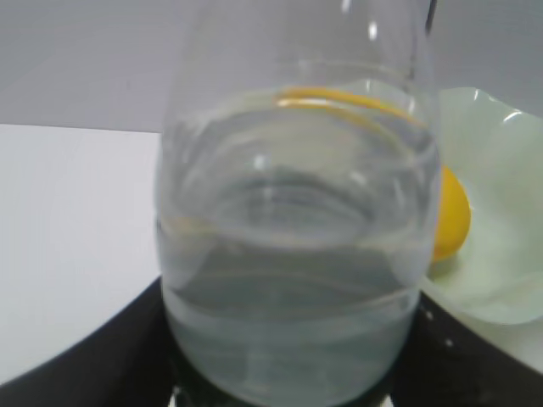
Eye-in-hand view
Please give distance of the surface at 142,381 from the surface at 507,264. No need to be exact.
The distance is about 9 inches.
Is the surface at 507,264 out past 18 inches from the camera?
nope
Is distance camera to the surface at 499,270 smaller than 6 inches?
nope
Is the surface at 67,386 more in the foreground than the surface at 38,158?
yep
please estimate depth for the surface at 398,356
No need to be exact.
Depth: 4 inches.
